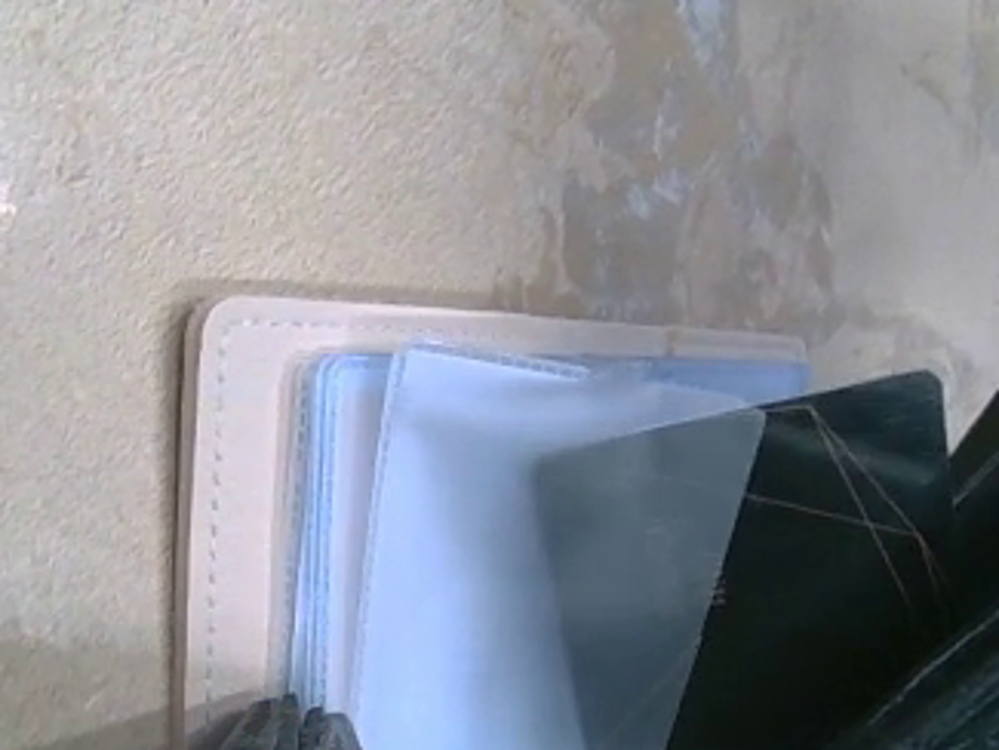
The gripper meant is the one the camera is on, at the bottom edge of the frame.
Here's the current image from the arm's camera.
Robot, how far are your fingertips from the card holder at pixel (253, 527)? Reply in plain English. It measures 2.6 centimeters.
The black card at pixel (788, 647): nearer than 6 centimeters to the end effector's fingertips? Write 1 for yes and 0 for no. 0
